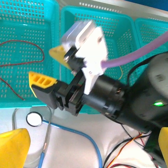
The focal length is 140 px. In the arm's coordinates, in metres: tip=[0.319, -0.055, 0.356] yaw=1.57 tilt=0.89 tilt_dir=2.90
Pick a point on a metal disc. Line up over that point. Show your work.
Metal disc: pixel (34, 119)
Where the gripper would land: (61, 141)
Gap right in the picture ≈ -0.080 m
Gap up in the picture ≈ 0.058 m
Picture right, in the arm's axes = (cos(yaw), sin(yaw)) = (cos(1.57), sin(1.57)) = (0.001, 1.000)
Picture up, in the arm's axes = (-sin(yaw), cos(yaw)) = (-1.000, 0.001)
Move = gap right · picture right + gap up · picture up = -0.080 · (0.001, 1.000) + 0.058 · (-1.000, 0.001) = (-0.058, -0.080) m
New position = tip + move = (0.319, -0.055) + (-0.058, -0.080) = (0.261, -0.135) m
Length of the move = √((-0.058)² + (-0.080)²) = 0.099 m
Lined up already (within 0.02 m)? 0.099 ≥ 0.02, so no
